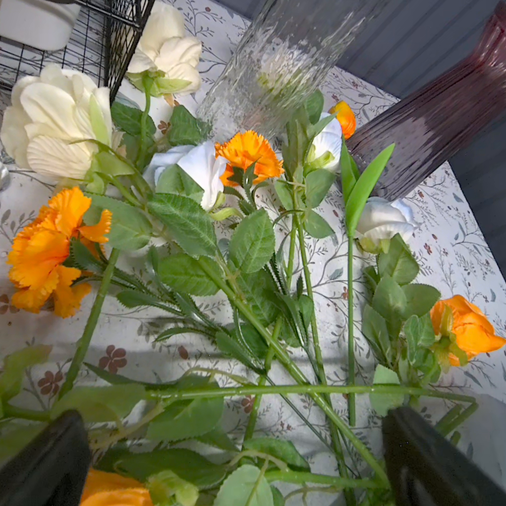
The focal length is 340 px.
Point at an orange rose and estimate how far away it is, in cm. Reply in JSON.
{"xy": [477, 339], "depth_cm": 34.1}
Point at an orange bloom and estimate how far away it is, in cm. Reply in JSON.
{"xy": [40, 276], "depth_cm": 18.4}
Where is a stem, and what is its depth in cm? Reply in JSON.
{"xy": [114, 255], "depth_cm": 21.5}
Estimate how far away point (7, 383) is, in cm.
16.1
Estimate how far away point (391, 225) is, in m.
0.376
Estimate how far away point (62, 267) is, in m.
0.193
